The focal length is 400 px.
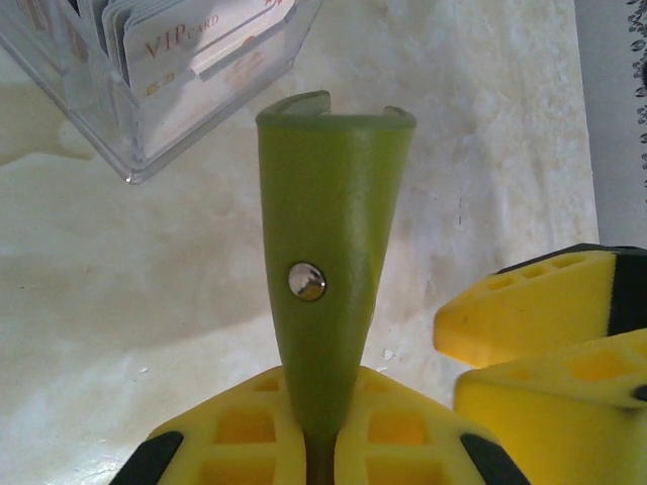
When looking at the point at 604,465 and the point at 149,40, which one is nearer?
the point at 604,465

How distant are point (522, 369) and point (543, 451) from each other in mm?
16

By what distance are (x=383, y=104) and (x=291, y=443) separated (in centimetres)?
22.8

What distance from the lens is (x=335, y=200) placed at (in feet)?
0.17

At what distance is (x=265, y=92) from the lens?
0.635ft

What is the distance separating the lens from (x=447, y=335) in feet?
0.46

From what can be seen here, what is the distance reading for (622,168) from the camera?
0.54 meters

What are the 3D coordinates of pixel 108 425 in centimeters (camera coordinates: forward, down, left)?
(14.3, 6.6, 7.6)

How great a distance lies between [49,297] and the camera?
13.4 centimetres

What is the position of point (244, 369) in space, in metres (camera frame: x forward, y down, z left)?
(0.179, 0.056, 0.033)

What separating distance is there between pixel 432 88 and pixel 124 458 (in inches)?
11.10

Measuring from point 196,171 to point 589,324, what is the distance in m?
0.16

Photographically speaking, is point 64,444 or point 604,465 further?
point 64,444

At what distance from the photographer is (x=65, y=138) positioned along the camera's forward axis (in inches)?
5.48

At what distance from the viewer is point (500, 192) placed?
342 mm

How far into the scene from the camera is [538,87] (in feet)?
1.33

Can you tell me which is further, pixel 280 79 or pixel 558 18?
pixel 558 18
